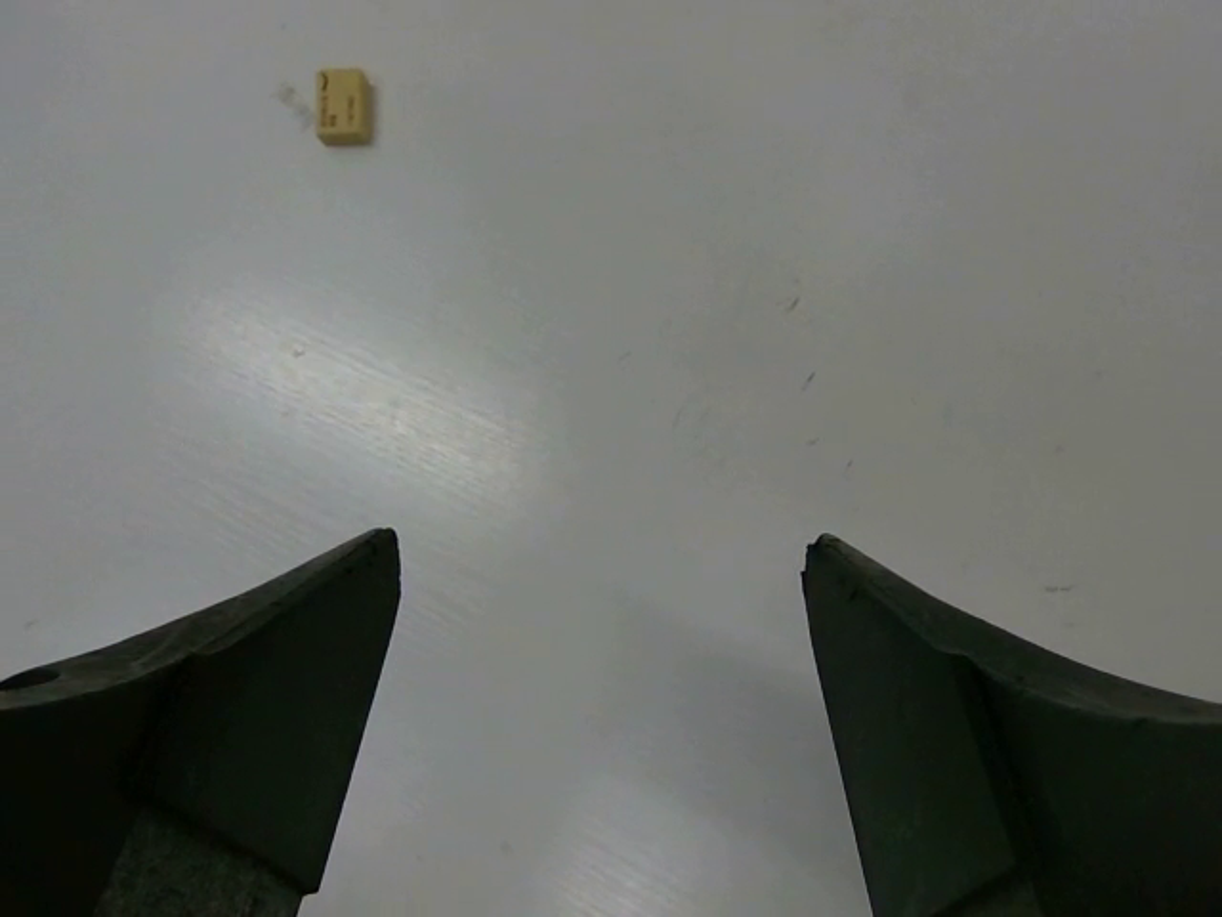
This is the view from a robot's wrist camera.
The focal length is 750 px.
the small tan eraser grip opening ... 0.025m.
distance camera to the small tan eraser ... 0.353m.
